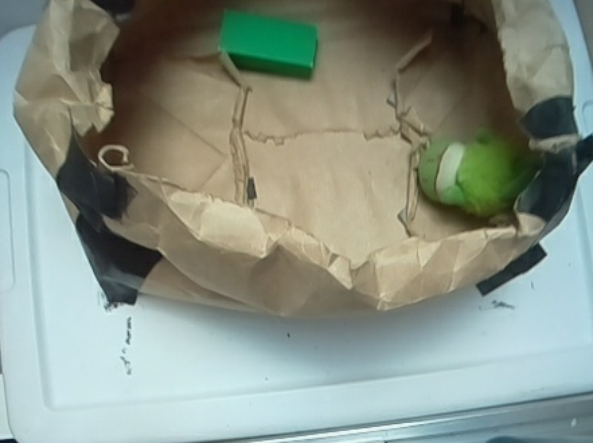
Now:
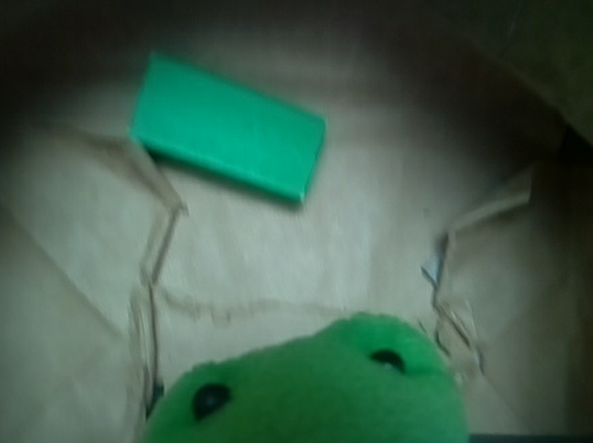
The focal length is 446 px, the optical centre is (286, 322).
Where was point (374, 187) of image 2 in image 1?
[351, 60]
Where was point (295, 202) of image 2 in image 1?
[309, 74]
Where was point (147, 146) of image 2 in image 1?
[229, 54]
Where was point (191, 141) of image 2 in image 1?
[251, 48]
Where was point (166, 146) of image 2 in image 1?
[239, 52]
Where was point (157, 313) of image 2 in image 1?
[245, 143]
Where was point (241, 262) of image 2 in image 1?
[285, 111]
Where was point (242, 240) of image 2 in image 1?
[284, 100]
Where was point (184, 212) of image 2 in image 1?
[251, 91]
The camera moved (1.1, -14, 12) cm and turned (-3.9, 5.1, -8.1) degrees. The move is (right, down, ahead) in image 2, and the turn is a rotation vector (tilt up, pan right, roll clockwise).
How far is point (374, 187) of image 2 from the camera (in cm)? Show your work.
Match in image 1: (351, 60)
Lens distortion: too large to triangulate
Depth ~ 16.4 cm
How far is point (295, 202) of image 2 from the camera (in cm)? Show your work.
Match in image 1: (309, 74)
Lens distortion: too large to triangulate
Depth ~ 16.0 cm
